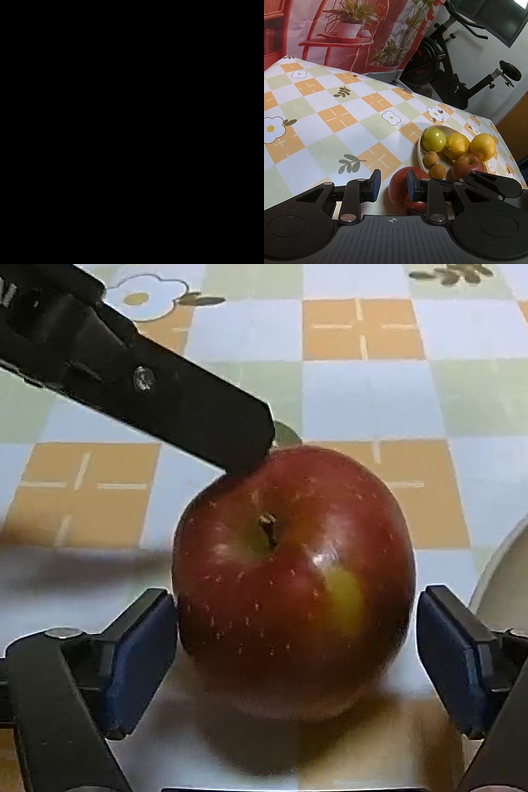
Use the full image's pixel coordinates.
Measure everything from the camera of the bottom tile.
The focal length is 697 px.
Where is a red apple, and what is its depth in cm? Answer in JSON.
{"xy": [295, 587], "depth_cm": 12.3}
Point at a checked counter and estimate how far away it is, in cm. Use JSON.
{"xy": [373, 328], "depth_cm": 33.0}
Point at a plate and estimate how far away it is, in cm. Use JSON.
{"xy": [512, 560], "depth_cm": 18.5}
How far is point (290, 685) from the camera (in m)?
0.125
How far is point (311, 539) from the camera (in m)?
0.127
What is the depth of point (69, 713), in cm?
7.4
